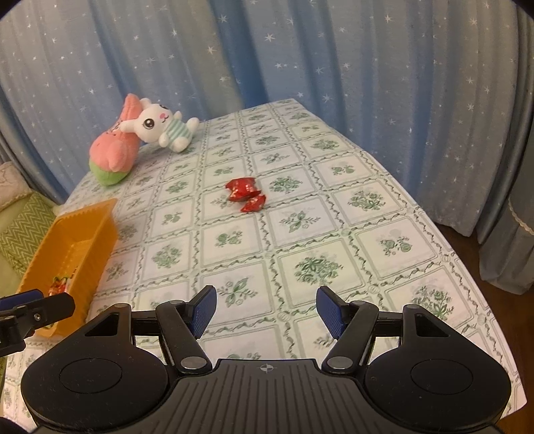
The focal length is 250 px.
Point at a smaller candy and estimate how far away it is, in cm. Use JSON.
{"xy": [254, 204], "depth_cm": 36.3}
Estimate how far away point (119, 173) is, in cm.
54.4
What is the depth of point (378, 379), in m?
0.048
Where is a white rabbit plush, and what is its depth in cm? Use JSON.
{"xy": [156, 124], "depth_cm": 53.2}
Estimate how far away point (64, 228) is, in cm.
42.1
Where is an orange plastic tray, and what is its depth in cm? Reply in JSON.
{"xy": [80, 238], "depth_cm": 43.5}
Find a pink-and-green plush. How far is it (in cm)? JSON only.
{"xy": [113, 151], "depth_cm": 49.5}
